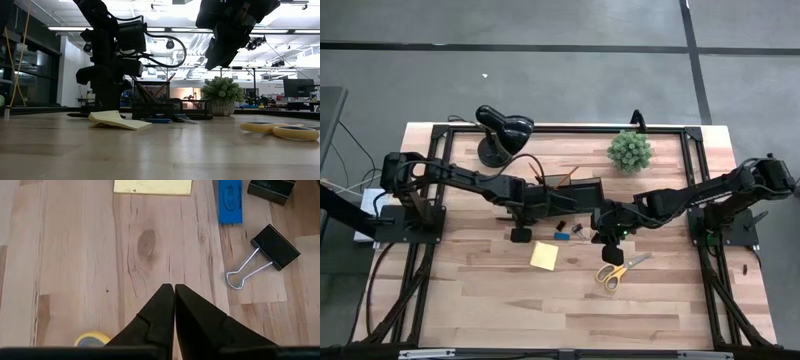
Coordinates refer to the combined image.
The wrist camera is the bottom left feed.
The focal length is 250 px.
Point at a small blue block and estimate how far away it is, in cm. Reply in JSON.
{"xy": [230, 196], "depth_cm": 21.4}
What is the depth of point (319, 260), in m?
0.191
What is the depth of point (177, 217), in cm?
22.8
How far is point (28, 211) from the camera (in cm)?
27.0
